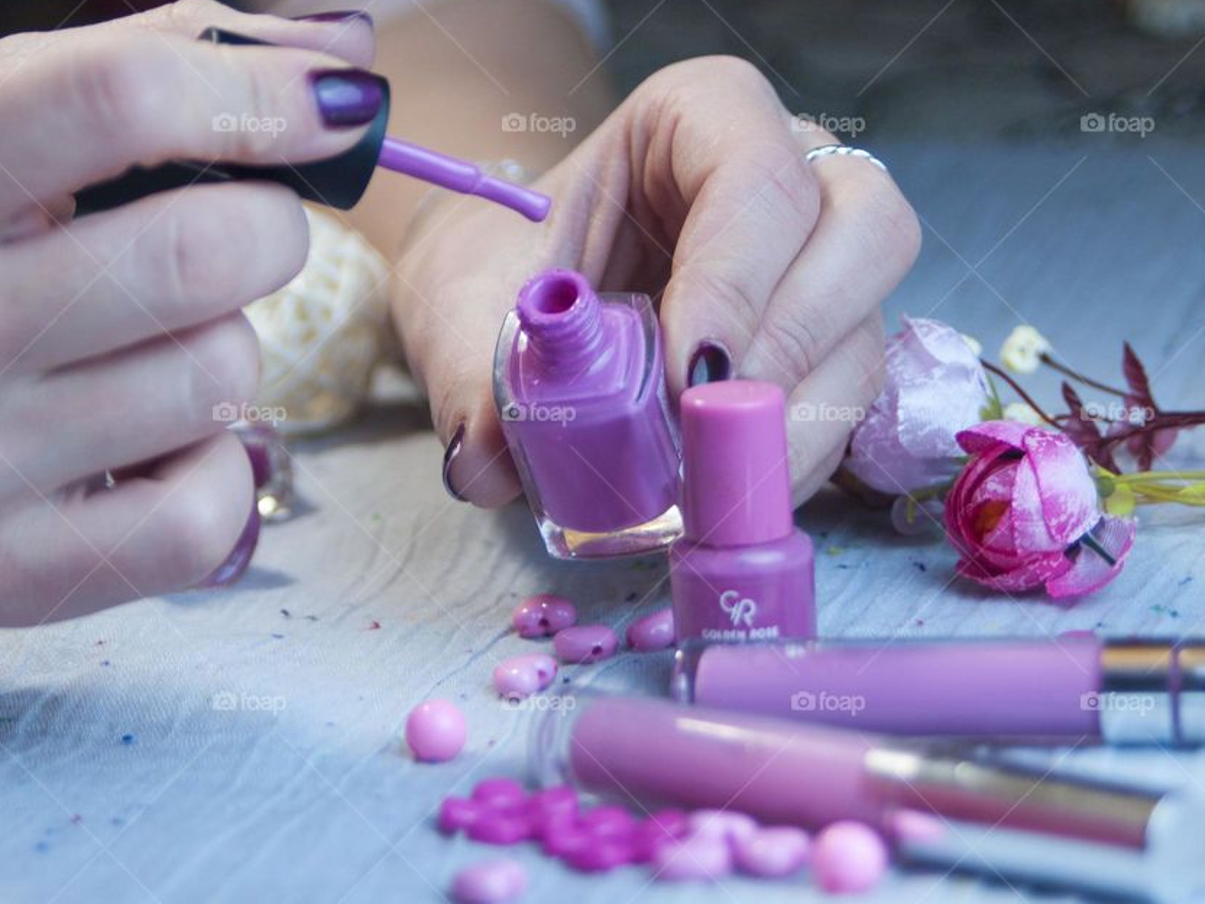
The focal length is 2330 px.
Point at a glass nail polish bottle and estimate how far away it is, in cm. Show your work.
Pixel: (590, 417)
Edges: (556, 269), (619, 553)
Apparent span = √((619 − 556)² + (553 − 269)²) = 291 px
Physical span ≈ 5.4 cm
Distance from the camera = focal length × physical span / apparent span = 2330 × 5.4 / 291 = 43.2 cm
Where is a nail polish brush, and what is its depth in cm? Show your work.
Pixel: (329, 171)
Edges: (86, 188), (546, 197)
Apparent span = √((546 − 86)² + (197 − 188)²) = 460 px
Physical span ≈ 7.6 cm
Distance from the camera = focal length × physical span / apparent span = 2330 × 7.6 / 460 = 38.5 cm
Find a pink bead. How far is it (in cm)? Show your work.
Pixel: (693, 858)
Edges: (651, 862), (731, 854)
Apparent span = √((731 − 651)² + (862 − 854)²) = 80 px
Physical span ≈ 1.2 cm
Distance from the camera = focal length × physical span / apparent span = 2330 × 1.2 / 80 = 35.0 cm
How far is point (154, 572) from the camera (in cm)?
40.2
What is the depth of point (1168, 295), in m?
0.627
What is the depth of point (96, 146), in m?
0.363
